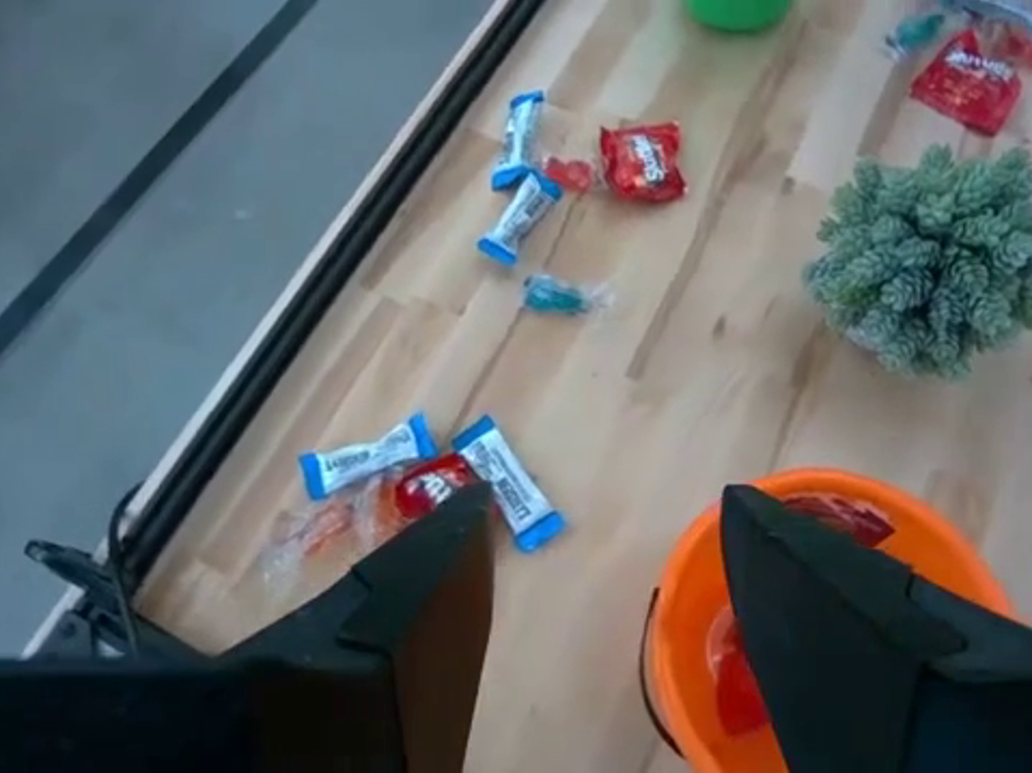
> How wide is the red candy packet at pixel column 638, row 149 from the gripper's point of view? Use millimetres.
The red candy packet at pixel column 638, row 149: about 57 millimetres.
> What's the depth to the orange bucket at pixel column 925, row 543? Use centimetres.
I'd say 34.6 centimetres.
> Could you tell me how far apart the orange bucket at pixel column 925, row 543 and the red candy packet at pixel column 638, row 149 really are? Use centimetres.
It comes to 37.0 centimetres.
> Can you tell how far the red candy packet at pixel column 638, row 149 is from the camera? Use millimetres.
Its depth is about 567 millimetres.
